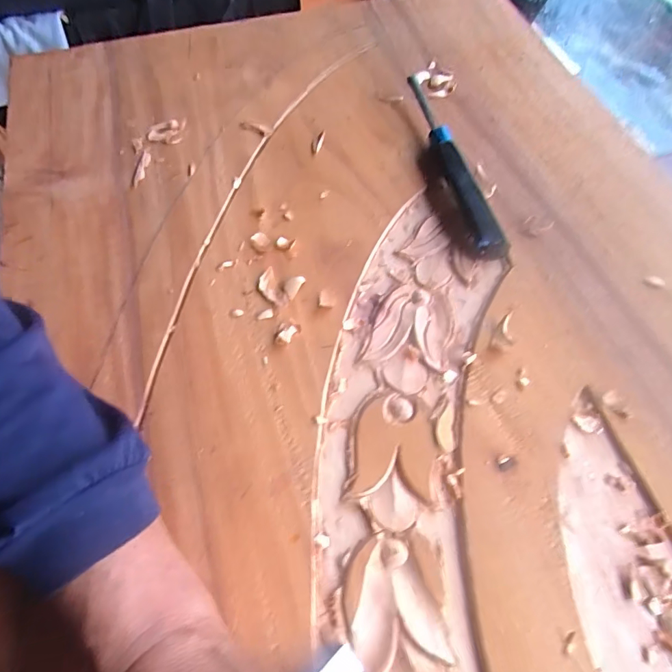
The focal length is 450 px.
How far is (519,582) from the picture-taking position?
0.265m

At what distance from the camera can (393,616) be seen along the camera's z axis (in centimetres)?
25.9

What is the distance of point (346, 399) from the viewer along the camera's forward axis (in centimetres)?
32.3

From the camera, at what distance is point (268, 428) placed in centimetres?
30.8

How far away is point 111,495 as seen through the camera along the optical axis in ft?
0.783

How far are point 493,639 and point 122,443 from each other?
0.764ft

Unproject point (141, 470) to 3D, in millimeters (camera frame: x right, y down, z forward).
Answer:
(-112, 77, 260)

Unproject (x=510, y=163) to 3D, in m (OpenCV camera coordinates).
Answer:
(0.165, -0.162, 0.427)

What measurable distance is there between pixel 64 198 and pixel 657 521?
1.704ft

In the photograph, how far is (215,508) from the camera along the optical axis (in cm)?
28.4

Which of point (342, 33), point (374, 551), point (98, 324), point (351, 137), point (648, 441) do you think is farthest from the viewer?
point (342, 33)

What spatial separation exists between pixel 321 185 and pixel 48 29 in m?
0.464

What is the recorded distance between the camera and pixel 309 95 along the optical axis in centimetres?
48.2

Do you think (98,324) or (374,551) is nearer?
(374,551)

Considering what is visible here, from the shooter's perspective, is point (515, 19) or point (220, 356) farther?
point (515, 19)

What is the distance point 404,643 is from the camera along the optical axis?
253 millimetres

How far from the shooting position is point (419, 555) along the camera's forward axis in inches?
10.79

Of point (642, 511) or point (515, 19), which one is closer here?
point (642, 511)

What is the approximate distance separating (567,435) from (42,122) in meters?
0.551

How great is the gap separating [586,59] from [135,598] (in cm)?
258.5

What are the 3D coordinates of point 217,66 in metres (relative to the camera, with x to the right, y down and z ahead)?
(-0.133, -0.303, 0.508)

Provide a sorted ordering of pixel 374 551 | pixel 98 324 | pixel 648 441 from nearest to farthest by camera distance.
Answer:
1. pixel 374 551
2. pixel 648 441
3. pixel 98 324

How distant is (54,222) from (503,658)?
46.3 cm
